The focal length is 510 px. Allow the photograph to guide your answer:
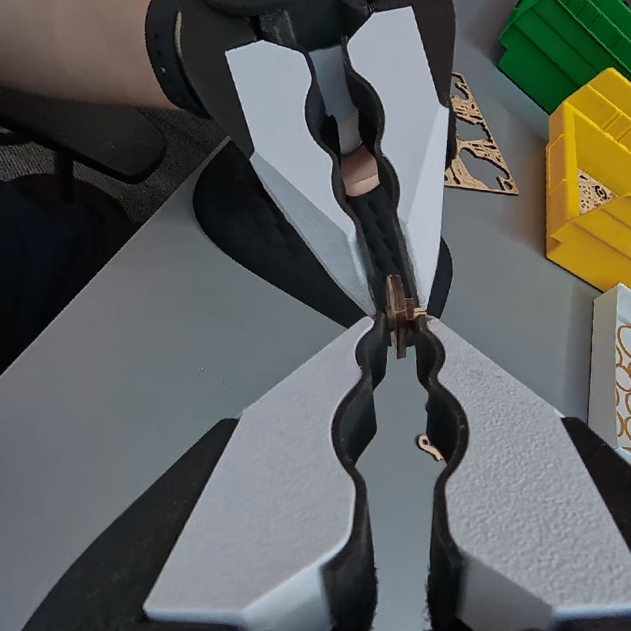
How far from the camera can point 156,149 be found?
508 mm

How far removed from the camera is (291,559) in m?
0.069

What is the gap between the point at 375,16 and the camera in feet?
0.589

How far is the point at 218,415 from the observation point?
285 millimetres

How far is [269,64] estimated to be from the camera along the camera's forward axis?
181 mm

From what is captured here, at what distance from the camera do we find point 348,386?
103 mm

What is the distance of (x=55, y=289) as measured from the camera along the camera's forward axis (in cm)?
42.8
